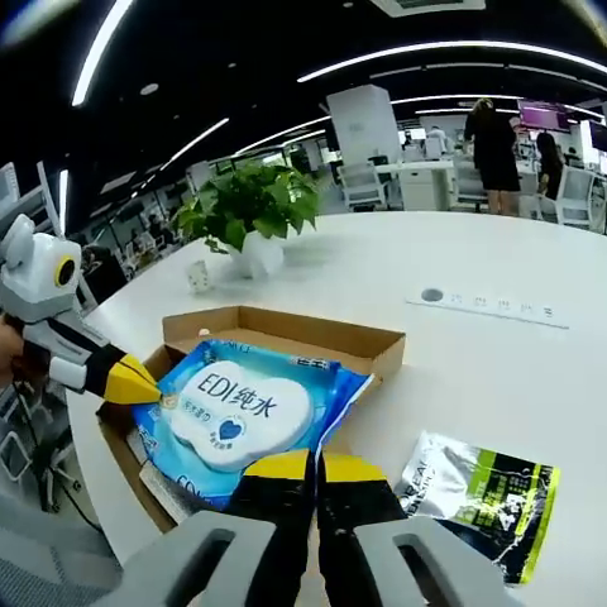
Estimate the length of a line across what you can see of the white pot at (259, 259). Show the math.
Real size ~ 14.0 cm
Edge pixels: (235, 266), (280, 243)
Apparent size = sqrt((280 - 235)**2 + (266 - 243)**2) = 51 px
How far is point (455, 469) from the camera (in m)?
0.195
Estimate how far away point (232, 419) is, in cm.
14.9
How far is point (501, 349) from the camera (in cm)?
29.1
